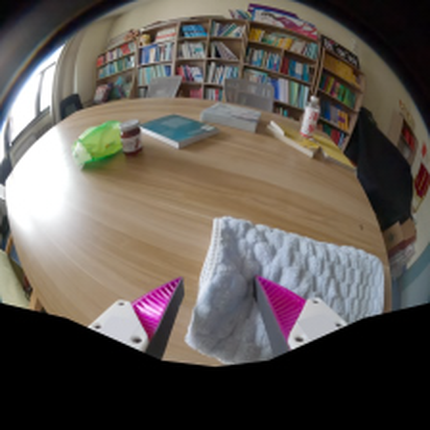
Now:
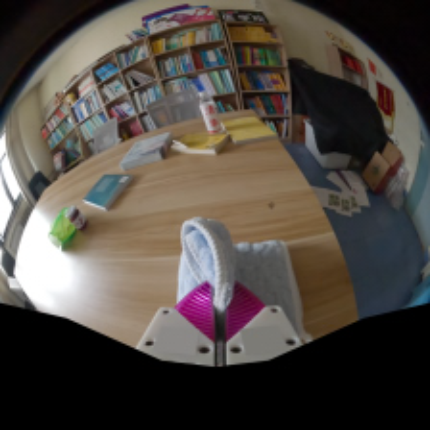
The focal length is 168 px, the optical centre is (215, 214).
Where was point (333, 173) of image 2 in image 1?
hidden
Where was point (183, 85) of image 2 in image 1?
[261, 79]
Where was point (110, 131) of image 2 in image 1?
[168, 86]
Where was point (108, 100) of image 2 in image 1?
[181, 57]
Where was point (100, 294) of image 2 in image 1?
[150, 259]
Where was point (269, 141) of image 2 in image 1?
[350, 171]
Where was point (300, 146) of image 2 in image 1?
hidden
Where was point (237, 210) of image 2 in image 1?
[341, 218]
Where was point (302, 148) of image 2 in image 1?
hidden
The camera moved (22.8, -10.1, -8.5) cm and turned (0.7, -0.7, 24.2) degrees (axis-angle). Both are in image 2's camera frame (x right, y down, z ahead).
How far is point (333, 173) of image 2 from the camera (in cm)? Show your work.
Same point in image 1: hidden, so can't triangulate
Estimated depth ≈ 137.9 cm
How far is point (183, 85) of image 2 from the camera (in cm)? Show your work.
Same point in image 1: (261, 79)
Lens distortion: too large to triangulate
Estimated depth ≈ 143.0 cm
